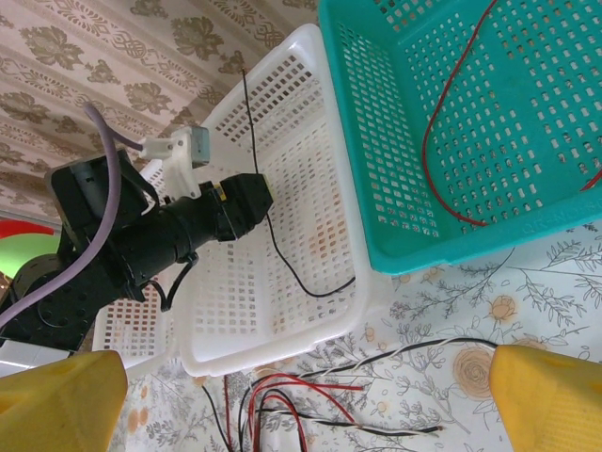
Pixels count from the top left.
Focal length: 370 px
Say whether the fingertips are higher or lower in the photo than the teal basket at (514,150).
Lower.
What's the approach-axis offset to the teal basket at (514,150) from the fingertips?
9.8 in.
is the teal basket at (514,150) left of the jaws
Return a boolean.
False
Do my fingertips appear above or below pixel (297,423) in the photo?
Above.
